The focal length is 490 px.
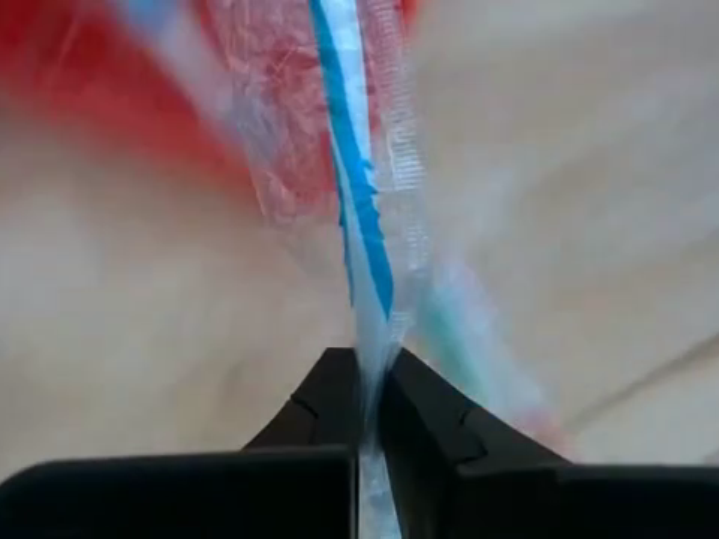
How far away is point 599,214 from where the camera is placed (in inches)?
9.62

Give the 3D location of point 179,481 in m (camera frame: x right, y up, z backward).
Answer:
(-0.013, -0.016, -0.035)

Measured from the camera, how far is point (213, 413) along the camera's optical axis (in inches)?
7.54

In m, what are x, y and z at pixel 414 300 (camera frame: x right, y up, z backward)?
(0.024, -0.014, -0.217)

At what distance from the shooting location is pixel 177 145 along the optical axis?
206mm

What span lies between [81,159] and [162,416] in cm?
11.3

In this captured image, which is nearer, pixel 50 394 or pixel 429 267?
pixel 50 394

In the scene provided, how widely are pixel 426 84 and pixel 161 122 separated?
12.5cm

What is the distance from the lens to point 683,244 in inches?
9.88

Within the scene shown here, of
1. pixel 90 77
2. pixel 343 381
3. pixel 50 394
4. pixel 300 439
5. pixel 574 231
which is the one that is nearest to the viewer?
pixel 300 439

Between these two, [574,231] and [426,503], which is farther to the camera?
[574,231]

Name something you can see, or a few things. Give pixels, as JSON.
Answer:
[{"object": "clear crinkly wrapper", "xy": [357, 195]}]

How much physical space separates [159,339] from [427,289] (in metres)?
0.116

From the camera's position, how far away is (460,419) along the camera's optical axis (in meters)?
0.070

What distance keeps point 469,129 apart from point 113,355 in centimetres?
19.0

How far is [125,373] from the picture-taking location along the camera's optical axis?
0.187 m

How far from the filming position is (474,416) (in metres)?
0.071

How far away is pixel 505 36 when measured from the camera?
0.252 meters
